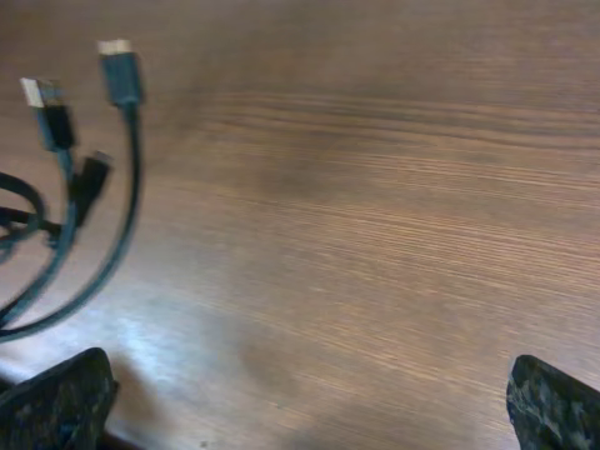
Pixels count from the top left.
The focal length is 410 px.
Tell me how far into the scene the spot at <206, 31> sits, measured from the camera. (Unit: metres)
about 0.443 metres
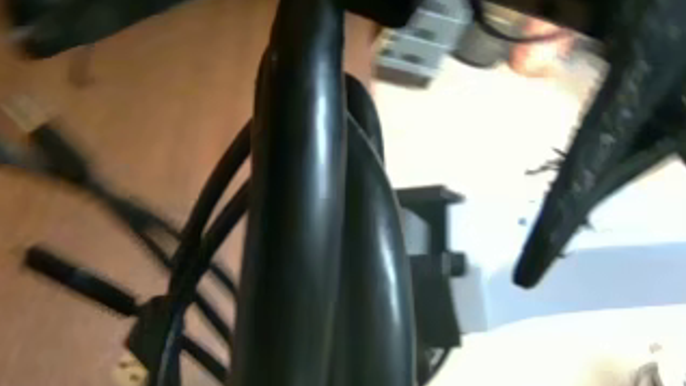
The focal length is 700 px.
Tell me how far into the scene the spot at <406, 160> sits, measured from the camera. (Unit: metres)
about 2.141 metres
